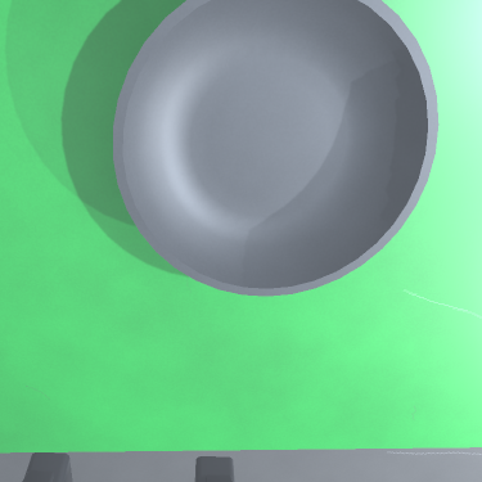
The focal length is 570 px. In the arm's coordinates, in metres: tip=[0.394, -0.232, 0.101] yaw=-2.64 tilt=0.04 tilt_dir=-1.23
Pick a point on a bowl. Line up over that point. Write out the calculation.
Bowl: pixel (274, 139)
Where the gripper would land: (155, 291)
Offset right in the image ≈ 0.039 m
Offset up in the image ≈ 0.060 m
Image right, in the arm's axes = (cos(yaw), sin(yaw)) = (cos(-2.64), sin(-2.64)) = (-0.877, -0.481)
Image up, in the arm's axes = (-sin(yaw), cos(yaw)) = (0.481, -0.877)
Move = offset right × image right + offset up × image up = 0.039 × (-0.877, -0.481) + 0.060 × (0.481, -0.877) = (-0.005, -0.071) m
New position = tip + move = (0.394, -0.232) + (-0.005, -0.071) = (0.389, -0.303) m
Length of the move = √((-0.005)² + (-0.071)²) = 0.071 m
Lined up already (within 0.02 m)? 0.071 ≥ 0.02, so no
